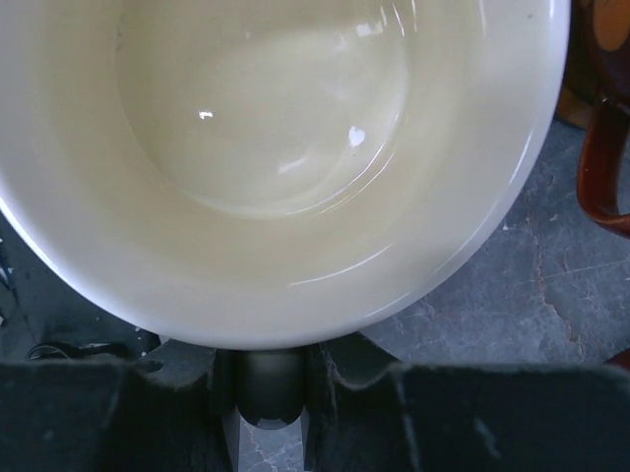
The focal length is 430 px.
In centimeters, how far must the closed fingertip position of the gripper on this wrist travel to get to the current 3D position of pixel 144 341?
12.8

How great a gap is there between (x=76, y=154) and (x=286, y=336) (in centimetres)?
5.8

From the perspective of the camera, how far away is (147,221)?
3.69 inches

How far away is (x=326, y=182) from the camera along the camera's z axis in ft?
0.400

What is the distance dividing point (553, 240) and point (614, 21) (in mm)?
122

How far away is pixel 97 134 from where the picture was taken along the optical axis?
9.6 cm

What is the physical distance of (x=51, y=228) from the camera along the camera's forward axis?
0.075 meters

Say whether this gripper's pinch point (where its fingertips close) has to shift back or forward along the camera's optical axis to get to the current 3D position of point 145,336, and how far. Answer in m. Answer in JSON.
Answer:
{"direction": "forward", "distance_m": 0.086}

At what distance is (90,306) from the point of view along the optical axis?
0.226 m

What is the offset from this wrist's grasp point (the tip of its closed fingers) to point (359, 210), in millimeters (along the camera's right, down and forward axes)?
(26, -23, -43)

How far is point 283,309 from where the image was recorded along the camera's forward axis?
8.4 cm

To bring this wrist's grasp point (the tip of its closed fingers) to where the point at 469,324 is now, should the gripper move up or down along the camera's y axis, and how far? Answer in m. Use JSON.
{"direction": "down", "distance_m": 0.032}

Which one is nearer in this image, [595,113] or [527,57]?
[527,57]

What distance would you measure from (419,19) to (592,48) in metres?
0.081

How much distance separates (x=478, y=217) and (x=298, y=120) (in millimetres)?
62

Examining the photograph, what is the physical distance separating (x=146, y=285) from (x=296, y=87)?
0.074 metres

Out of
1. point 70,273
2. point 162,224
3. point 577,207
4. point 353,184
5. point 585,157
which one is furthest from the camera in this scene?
point 577,207

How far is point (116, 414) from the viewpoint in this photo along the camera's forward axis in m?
0.030

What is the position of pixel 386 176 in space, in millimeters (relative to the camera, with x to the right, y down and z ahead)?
(18, -15, 109)

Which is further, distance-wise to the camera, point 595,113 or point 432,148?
point 595,113

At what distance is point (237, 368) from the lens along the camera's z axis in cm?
7.2

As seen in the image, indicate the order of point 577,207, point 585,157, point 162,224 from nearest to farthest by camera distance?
point 162,224, point 585,157, point 577,207

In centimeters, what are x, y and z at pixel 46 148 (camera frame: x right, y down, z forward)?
(-5.2, -1.7, 7.8)

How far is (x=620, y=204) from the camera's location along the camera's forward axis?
0.224 metres

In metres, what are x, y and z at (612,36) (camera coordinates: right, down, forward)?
(0.088, -0.059, 0.135)

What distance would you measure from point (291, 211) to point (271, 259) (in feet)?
0.089

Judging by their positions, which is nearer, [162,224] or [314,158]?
[162,224]
